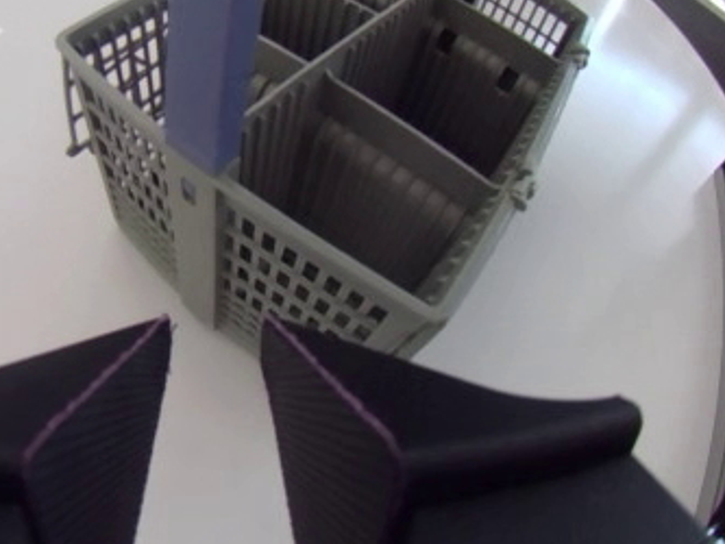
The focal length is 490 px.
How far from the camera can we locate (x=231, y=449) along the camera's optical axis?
199 mm

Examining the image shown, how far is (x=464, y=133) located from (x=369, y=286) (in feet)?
0.516

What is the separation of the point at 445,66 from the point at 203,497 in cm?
22.8

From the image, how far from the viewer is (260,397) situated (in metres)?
0.213

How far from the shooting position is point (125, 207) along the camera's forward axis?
19.4cm

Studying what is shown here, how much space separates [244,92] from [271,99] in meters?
0.035

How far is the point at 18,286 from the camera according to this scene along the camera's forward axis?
0.652 ft

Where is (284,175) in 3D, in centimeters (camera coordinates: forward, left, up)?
(17.7, 2.8, 3.6)

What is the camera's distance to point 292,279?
0.140 meters

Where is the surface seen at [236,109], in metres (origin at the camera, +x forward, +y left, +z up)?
(0.105, 0.028, 0.037)

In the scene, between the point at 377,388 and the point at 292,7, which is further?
the point at 292,7

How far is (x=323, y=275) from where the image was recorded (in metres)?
0.130

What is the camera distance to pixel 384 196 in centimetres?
17.4

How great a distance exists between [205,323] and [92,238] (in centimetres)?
7.8

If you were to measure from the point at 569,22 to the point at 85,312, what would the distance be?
294 mm

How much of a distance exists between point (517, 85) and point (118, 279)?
0.216 meters

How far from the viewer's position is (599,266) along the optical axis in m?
0.306

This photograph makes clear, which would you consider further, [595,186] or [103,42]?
[595,186]

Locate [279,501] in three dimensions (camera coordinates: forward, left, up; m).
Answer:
(0.195, 0.029, -0.099)

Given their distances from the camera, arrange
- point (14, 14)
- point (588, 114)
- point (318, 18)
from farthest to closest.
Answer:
1. point (588, 114)
2. point (14, 14)
3. point (318, 18)

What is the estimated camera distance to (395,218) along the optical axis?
0.177 meters

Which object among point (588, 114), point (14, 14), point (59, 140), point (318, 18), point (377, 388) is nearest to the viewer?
point (377, 388)

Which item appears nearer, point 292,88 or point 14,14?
point 292,88
